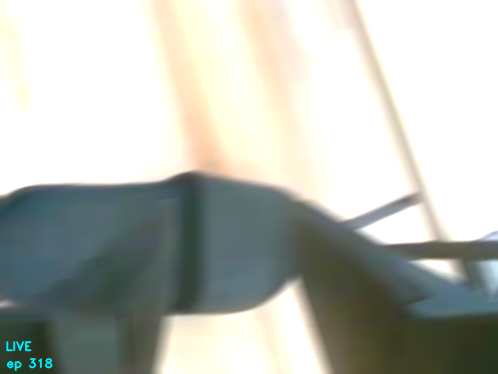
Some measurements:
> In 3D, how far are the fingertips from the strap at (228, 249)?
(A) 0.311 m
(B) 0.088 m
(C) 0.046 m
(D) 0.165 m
(D)
